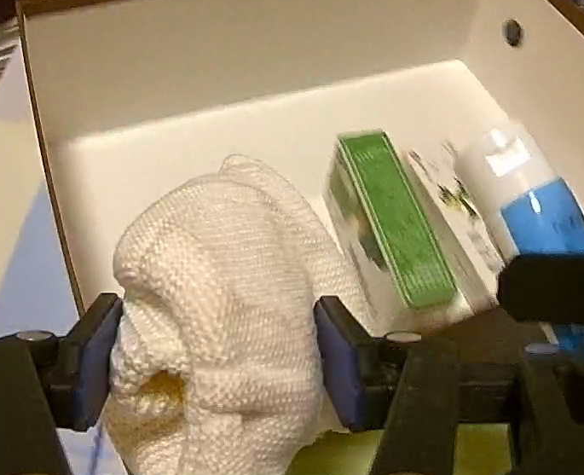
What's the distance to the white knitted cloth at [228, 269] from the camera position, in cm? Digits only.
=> 13.6
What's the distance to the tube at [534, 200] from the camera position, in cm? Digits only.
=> 17.8
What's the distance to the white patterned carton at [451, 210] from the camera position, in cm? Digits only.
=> 37.5
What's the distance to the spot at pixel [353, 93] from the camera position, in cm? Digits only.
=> 46.5
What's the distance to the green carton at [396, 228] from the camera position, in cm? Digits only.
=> 32.6
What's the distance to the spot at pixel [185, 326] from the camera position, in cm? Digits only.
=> 12.7
